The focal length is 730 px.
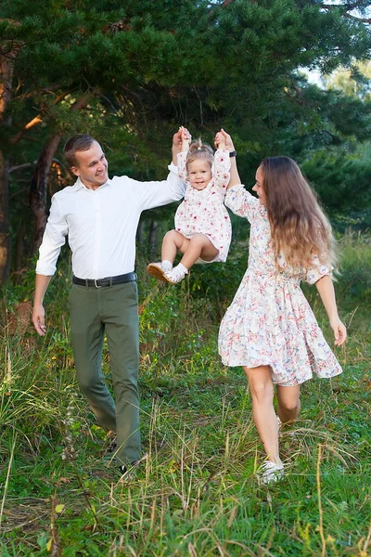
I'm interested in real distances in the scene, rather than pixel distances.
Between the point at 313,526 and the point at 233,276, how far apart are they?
6.53m

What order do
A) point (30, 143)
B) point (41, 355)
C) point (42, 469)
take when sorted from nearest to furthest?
point (42, 469), point (41, 355), point (30, 143)

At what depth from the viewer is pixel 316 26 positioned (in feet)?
21.6

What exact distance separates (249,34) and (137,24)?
1016 mm

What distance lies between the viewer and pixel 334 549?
3.06m

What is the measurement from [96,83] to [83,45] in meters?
1.05

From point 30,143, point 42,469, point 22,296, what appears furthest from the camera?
point 30,143

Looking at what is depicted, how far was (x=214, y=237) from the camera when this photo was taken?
5.02 meters

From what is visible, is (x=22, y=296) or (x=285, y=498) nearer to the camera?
(x=285, y=498)

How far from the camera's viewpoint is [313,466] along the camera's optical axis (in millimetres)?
4293

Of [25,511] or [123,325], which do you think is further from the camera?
[123,325]

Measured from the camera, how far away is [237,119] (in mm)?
8773

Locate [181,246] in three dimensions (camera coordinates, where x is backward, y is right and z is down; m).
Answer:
(-5.14, -0.03, -0.22)

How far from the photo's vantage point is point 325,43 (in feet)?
22.4

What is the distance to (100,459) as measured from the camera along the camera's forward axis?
15.7 feet

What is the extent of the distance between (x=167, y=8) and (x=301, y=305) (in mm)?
3833

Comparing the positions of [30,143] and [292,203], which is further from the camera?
[30,143]

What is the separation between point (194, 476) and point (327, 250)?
5.03ft

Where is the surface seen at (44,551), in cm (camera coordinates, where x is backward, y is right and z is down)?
(-346, -66, 129)

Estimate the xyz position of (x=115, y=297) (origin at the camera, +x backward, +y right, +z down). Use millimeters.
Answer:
(-4691, -449, 122)

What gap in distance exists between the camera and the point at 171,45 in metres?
6.34

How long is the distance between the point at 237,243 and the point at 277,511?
333 inches

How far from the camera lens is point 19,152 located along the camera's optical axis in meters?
9.06
